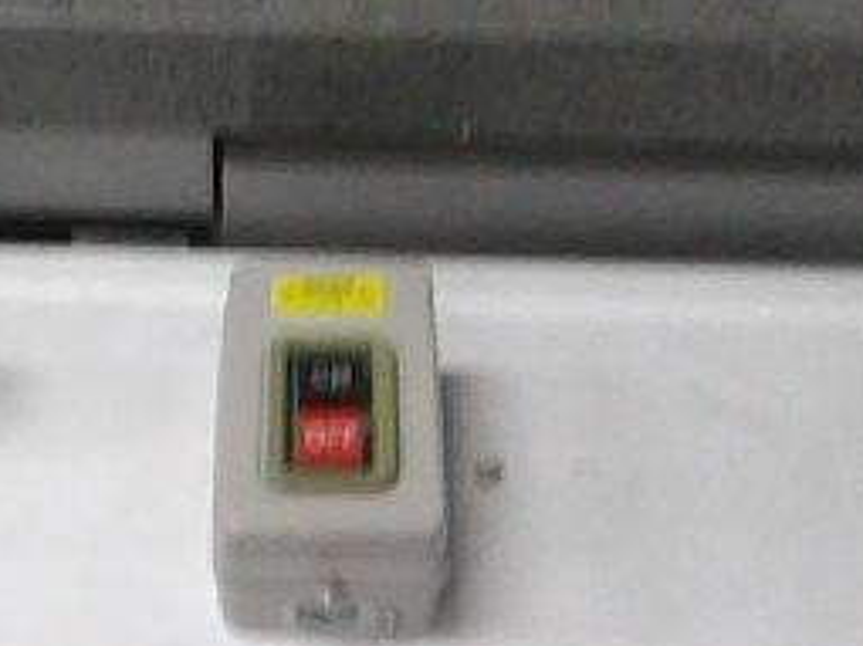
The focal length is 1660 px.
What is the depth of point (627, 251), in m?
0.535
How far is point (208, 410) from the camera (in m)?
0.493
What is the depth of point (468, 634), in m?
0.439
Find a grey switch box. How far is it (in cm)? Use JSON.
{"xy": [329, 465], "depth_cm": 41.1}
